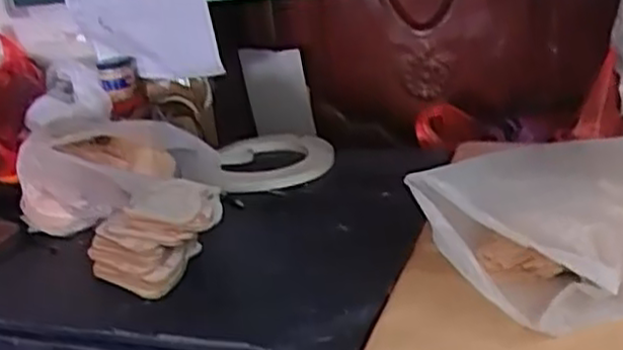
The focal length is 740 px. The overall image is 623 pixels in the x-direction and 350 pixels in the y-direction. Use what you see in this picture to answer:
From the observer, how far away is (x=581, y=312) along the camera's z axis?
757 mm

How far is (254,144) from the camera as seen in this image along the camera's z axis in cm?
140.8

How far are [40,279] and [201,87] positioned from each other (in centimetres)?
51.5

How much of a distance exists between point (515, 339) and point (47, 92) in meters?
1.13

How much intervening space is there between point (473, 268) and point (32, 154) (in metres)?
0.62

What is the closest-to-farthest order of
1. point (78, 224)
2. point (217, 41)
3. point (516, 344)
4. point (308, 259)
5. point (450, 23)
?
point (516, 344)
point (308, 259)
point (78, 224)
point (217, 41)
point (450, 23)

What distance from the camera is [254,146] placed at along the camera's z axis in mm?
1401

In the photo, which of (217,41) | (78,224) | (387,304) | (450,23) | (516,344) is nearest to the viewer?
(516,344)

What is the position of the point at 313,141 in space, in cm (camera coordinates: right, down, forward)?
(0.4, -6.2, 136.3)

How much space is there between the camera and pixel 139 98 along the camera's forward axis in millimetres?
1480

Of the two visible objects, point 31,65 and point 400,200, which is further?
point 31,65

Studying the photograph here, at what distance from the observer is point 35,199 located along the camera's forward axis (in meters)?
1.12

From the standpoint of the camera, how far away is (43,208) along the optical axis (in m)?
1.13

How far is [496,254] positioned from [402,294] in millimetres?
116

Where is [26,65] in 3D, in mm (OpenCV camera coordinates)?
(-587, -227, 1522)

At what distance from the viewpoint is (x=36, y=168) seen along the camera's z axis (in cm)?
104.1

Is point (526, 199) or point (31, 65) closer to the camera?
point (526, 199)

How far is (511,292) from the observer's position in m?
0.86

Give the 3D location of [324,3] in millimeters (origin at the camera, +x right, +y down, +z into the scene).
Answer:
(22, -293, 1272)

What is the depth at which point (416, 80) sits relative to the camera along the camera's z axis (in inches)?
62.87

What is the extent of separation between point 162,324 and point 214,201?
7.92 inches

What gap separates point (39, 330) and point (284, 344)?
334 millimetres

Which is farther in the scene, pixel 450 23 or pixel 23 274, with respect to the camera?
pixel 450 23
